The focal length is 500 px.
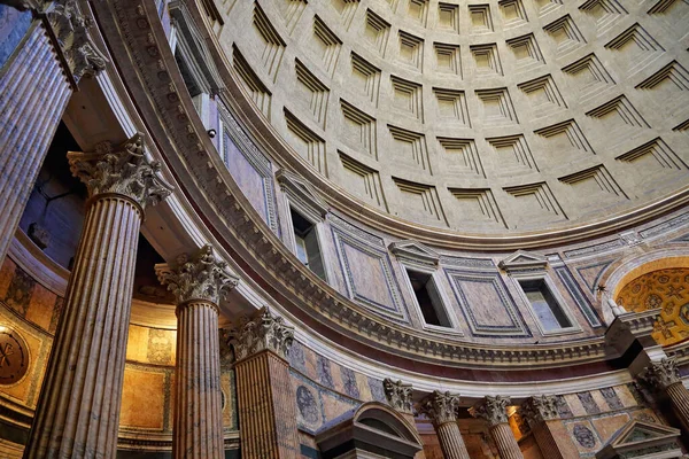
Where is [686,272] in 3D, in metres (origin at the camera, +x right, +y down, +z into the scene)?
(12.63, 1.59, 18.53)

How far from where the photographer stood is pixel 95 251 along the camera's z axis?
5.77 meters

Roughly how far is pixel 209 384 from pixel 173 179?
11.0 ft

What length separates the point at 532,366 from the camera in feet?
51.7

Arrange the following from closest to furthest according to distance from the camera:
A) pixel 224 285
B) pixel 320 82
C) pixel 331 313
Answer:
pixel 224 285
pixel 331 313
pixel 320 82

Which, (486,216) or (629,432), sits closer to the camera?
(629,432)

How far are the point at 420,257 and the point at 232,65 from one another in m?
9.05

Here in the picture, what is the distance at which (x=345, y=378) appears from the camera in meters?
11.6

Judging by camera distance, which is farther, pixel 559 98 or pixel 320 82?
pixel 559 98

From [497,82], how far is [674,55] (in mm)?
7422

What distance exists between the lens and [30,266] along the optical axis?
8734 millimetres

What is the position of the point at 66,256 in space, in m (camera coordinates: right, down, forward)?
(-5.26, 0.51, 9.48)

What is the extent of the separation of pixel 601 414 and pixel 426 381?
5813 mm

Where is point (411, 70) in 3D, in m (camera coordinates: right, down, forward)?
(3.19, -7.56, 23.81)

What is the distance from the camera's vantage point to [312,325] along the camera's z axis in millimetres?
11461

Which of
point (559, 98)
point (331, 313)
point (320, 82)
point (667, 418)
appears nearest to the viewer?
point (331, 313)

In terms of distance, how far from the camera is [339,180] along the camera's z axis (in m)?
18.0

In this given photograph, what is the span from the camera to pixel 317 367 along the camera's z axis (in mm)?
10891

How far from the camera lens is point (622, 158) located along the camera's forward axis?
22.0 meters

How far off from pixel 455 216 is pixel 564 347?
7.20m

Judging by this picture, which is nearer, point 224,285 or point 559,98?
point 224,285

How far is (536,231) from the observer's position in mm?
20906

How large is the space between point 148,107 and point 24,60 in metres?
3.32
